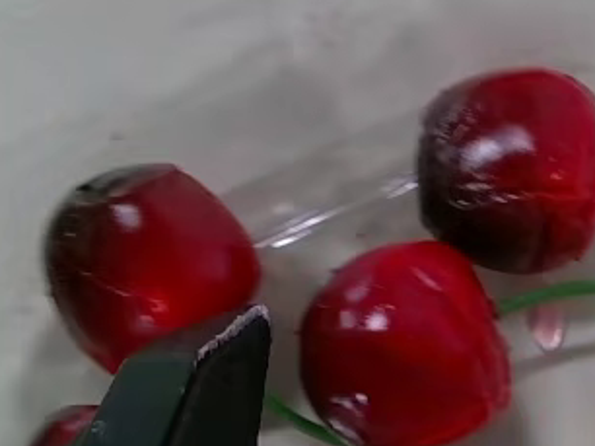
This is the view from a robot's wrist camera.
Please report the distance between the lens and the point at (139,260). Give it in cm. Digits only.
10.8
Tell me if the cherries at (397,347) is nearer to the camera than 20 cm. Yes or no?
Yes.
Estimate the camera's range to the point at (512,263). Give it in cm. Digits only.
11.5
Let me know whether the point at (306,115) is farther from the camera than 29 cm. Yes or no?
No.
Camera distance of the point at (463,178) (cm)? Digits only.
11.1
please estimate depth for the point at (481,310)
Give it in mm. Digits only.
104
